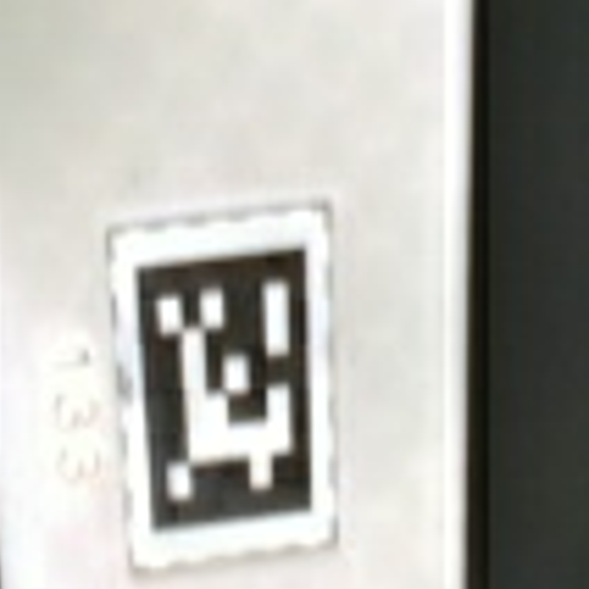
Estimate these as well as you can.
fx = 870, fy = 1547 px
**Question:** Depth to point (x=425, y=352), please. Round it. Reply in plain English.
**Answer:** About 4 inches.

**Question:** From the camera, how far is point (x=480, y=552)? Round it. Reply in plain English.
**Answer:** It's 6 inches away.

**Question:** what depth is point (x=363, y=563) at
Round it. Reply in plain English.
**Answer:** I'd estimate 4 inches.

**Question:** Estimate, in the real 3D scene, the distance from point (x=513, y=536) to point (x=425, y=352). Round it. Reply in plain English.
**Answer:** roughly 2 inches

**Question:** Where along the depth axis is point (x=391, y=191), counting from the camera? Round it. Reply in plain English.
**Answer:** 4 inches.

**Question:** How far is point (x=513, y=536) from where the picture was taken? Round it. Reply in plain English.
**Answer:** Approximately 6 inches.

